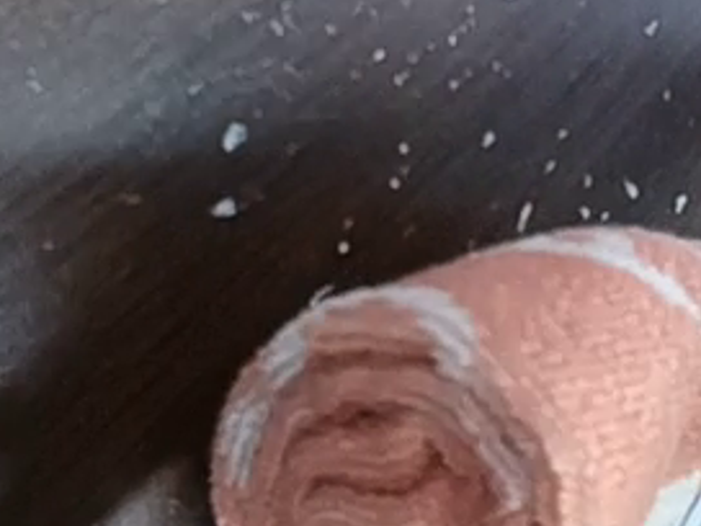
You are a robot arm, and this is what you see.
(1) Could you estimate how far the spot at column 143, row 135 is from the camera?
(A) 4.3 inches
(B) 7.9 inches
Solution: (A)
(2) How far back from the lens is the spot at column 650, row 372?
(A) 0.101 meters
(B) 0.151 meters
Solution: (A)
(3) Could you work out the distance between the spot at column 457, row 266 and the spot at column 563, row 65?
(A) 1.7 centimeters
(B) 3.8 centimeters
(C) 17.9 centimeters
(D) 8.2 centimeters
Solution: (D)
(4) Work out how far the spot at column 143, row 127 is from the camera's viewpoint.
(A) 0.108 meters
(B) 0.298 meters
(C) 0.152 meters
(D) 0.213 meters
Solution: (A)
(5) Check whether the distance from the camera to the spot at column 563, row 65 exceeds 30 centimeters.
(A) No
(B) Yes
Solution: (A)
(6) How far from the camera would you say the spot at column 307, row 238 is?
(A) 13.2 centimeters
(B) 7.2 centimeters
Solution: (A)
